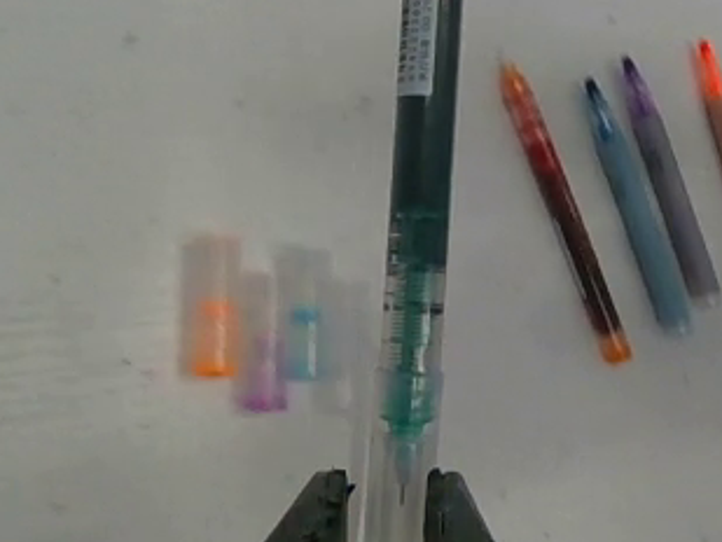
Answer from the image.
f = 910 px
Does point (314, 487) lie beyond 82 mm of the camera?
Yes
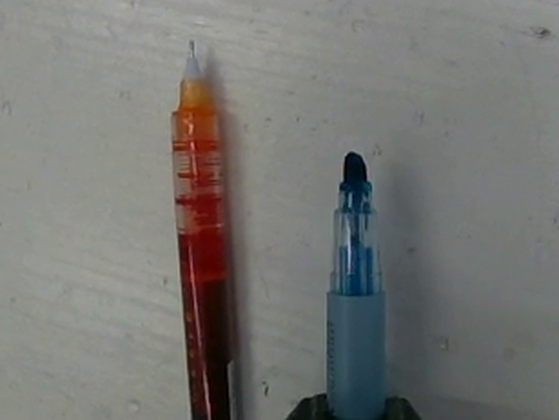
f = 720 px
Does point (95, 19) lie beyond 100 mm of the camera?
Yes
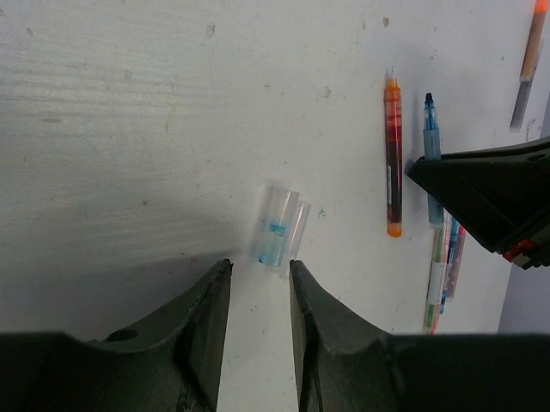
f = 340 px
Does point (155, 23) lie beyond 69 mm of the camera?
Yes
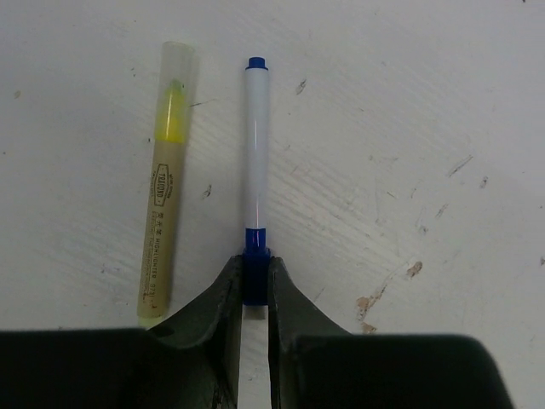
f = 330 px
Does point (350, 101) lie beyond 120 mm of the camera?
Yes
